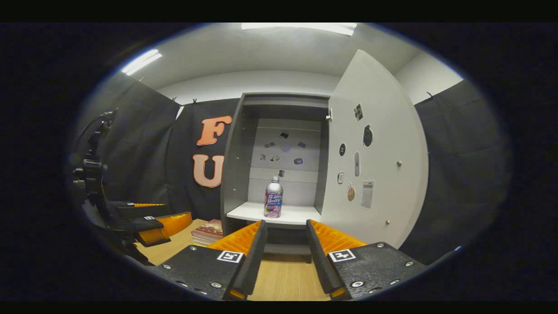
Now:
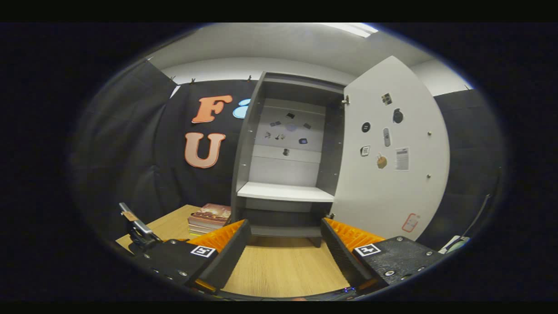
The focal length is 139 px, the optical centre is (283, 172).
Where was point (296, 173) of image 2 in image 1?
[293, 193]
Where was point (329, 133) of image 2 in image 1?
[324, 151]
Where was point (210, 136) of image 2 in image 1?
[214, 158]
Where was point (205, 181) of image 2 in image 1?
[212, 199]
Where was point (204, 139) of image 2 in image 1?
[209, 160]
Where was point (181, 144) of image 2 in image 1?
[190, 165]
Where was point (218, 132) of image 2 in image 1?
[221, 154]
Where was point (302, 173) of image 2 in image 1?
[300, 193]
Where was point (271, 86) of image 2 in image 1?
[254, 108]
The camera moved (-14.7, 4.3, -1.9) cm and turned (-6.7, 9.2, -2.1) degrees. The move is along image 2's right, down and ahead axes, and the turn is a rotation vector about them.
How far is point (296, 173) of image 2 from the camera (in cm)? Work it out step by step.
In image 1: (293, 193)
Lens distortion: small
Without the rotation = (293, 193) rotated by (6.7, -9.2, 2.1) degrees = (270, 177)
Parallax in x = 270 - 296 = -26 px
Pixels from centre = 270 - 283 = -13 px
Depth = (focal length · move right - pixels from centre · move ahead) / parallax = (139 · (-14.7) - (-13) · (-1.9)) / (-26) = (-2043.3 - 24.7) / (-26) = -2068 / (-26) = 79.5 cm
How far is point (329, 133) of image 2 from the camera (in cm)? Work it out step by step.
In image 1: (324, 151)
Lens distortion: too large to triangulate
Depth ≈ 68.0 cm
